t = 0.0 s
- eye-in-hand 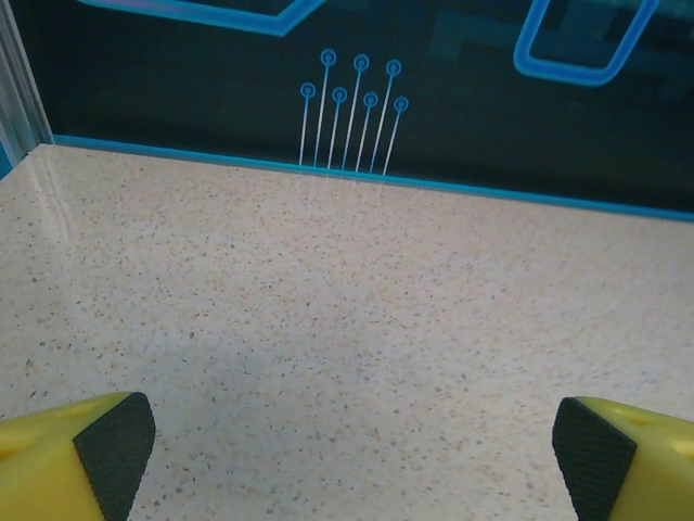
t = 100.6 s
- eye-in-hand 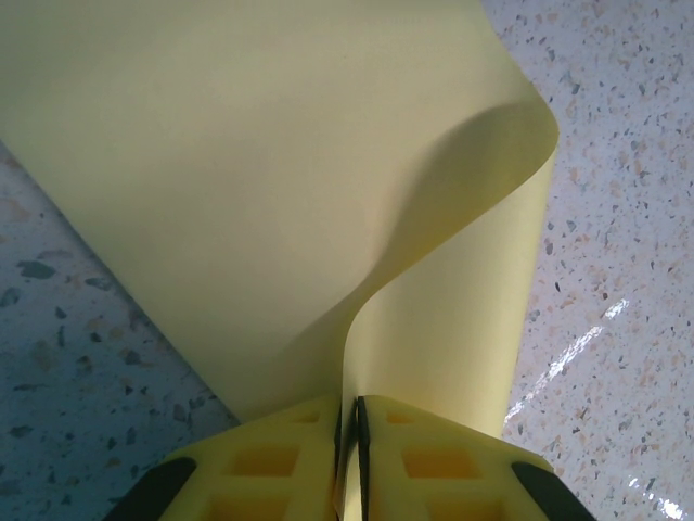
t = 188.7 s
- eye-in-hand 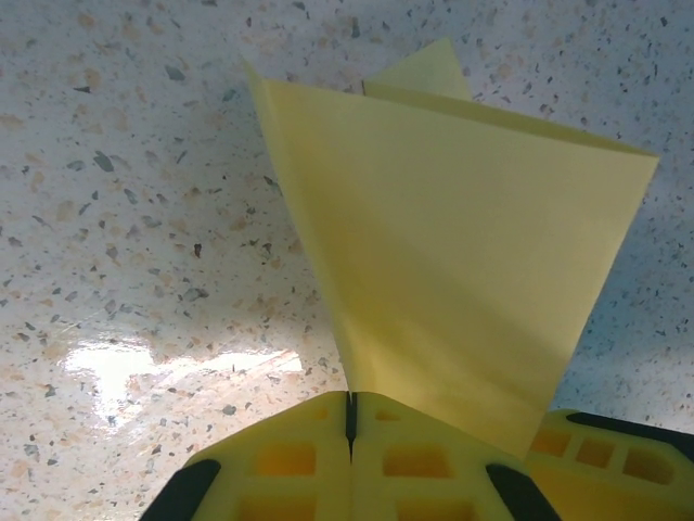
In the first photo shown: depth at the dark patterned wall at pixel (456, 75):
48.2 cm.
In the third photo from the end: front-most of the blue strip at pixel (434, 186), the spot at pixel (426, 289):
The spot at pixel (426, 289).
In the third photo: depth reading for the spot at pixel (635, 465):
10.9 cm.
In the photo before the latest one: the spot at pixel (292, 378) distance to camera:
8.8 cm.
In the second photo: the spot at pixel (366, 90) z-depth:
8.9 cm.
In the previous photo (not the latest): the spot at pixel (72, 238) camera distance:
7.2 cm.
